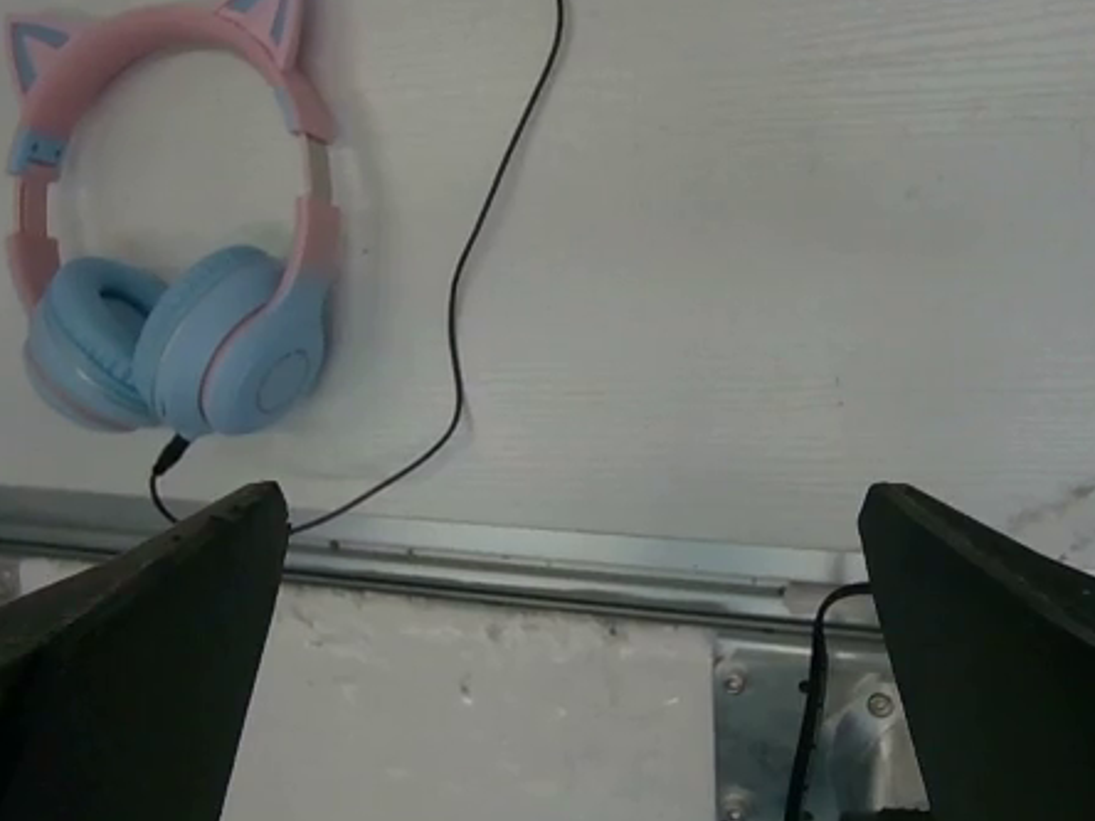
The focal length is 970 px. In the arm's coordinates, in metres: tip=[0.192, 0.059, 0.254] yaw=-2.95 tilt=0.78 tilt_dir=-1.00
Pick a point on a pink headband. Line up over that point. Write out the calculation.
Pink headband: at (67, 60)
Where the gripper would land: (799, 323)
Offset right in the image ≈ -0.355 m
Offset up in the image ≈ 0.123 m
Image right, in the arm's axes = (cos(yaw), sin(yaw)) = (cos(-2.95), sin(-2.95)) = (-0.982, -0.190)
Image up, in the arm's axes = (-sin(yaw), cos(yaw)) = (0.190, -0.982)
Move = offset right × image right + offset up × image up = -0.355 × (-0.982, -0.190) + 0.123 × (0.190, -0.982) = (0.372, -0.053) m
New position = tip + move = (0.192, 0.059) + (0.372, -0.053) = (0.564, 0.006) m
Distance to move = √(0.372² + (-0.053)²) = 0.376 m
Lined up to begin with (within 0.02 m)? 0.376 ≥ 0.02, so no
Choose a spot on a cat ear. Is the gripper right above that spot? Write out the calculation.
Cat ear: at (265, 3)
Where the gripper would land: (799, 323)
Offset right in the image ≈ -0.242 m
Offset up in the image ≈ 0.143 m
Image right, in the arm's axes = (cos(yaw), sin(yaw)) = (cos(-2.95), sin(-2.95)) = (-0.982, -0.190)
Image up, in the arm's axes = (-sin(yaw), cos(yaw)) = (0.190, -0.982)
Move = offset right × image right + offset up × image up = -0.242 × (-0.982, -0.190) + 0.143 × (0.190, -0.982) = (0.265, -0.094) m
New position = tip + move = (0.192, 0.059) + (0.265, -0.094) = (0.457, -0.035) m
Distance to move = √(0.265² + (-0.094)²) = 0.281 m
Lined up (within 0.02 m)? 0.281 ≥ 0.02, so no
